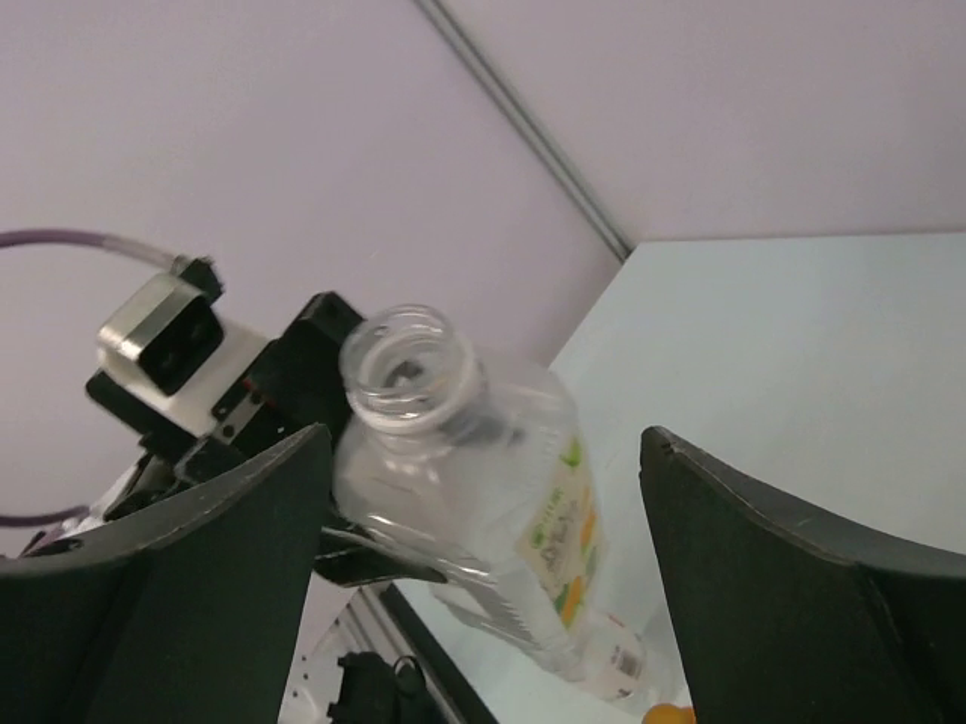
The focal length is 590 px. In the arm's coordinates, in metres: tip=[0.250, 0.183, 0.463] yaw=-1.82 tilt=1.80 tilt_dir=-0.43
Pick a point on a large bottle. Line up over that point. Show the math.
Large bottle: pixel (464, 474)
Spot straight below the gripper: below the image
Gap right in the image ≈ -0.029 m
Gap up in the image ≈ 0.022 m
Image right, in the arm's axes = (cos(yaw), sin(yaw)) = (cos(-1.82), sin(-1.82)) = (-0.247, -0.969)
Image up, in the arm's axes = (-sin(yaw), cos(yaw)) = (0.969, -0.247)
Move = gap right * image right + gap up * image up = -0.029 * (-0.247, -0.969) + 0.022 * (0.969, -0.247) = (0.028, 0.023) m
Goal = tip + move = (0.250, 0.183) + (0.028, 0.023) = (0.278, 0.206) m
Distance to move = sqrt(0.028^2 + 0.023^2) = 0.036 m
Lined up to begin with (within 0.02 m)? 0.036 >= 0.02, so no
